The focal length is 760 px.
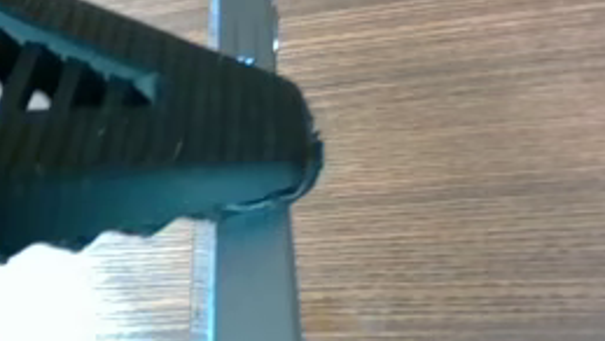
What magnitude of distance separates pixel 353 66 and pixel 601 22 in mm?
114

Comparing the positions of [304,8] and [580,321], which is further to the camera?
[304,8]

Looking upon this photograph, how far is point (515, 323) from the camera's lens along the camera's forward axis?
0.35m

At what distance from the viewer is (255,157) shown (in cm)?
7.4

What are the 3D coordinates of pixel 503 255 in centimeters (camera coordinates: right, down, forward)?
(8.7, 3.7, 35.6)

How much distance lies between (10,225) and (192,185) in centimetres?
1.7

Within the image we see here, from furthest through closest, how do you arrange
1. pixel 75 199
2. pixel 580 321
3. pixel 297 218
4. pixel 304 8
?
pixel 304 8 → pixel 297 218 → pixel 580 321 → pixel 75 199

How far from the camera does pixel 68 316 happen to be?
37.4 cm

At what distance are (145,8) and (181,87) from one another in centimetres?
34.7

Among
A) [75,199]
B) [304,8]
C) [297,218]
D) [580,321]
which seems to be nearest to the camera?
[75,199]

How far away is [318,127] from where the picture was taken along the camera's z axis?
0.38 metres

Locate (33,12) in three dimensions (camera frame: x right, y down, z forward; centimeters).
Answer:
(-2.9, -1.7, 7.8)

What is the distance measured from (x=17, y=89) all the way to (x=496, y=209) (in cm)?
31.0

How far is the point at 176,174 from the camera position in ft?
0.23

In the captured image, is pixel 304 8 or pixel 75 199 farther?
pixel 304 8

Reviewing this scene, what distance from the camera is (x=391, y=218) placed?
36.5 centimetres

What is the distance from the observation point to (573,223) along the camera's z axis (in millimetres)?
355

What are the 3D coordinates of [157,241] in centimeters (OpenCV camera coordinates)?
(-7.3, 3.6, 37.6)

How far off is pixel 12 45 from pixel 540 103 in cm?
32.3

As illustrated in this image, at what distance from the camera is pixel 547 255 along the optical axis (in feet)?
1.16

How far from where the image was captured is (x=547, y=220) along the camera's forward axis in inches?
14.04

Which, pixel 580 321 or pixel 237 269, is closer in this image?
pixel 237 269

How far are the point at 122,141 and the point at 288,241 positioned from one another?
18mm
